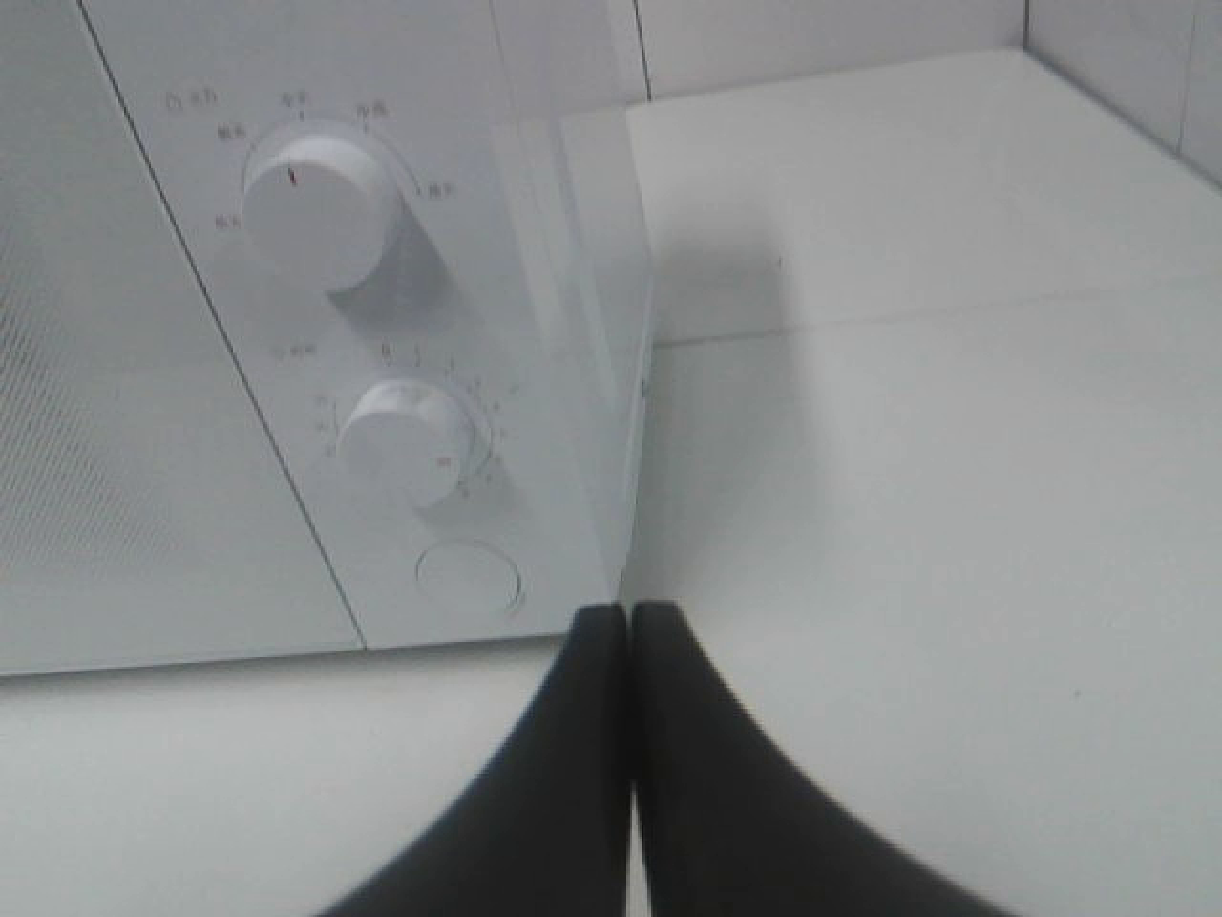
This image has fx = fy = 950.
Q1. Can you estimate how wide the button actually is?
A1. The real-world width of the button is close to 35 mm.

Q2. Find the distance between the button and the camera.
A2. From the viewpoint of this photo, the button is 324 mm away.

